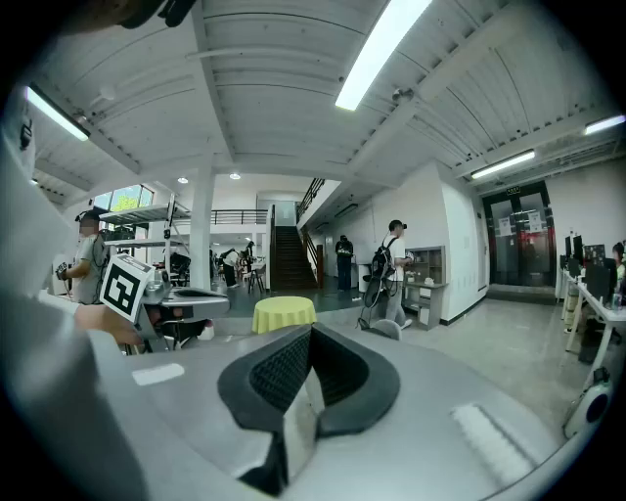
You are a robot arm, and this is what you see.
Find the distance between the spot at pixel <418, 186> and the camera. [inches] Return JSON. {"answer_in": 93.6}
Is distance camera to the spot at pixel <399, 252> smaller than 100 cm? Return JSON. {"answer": false}
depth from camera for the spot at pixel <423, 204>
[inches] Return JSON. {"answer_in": 91.5}
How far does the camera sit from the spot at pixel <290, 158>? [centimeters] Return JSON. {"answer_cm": 221.0}
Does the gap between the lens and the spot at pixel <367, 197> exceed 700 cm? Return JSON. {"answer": false}
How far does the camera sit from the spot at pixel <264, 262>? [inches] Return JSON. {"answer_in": 165.5}
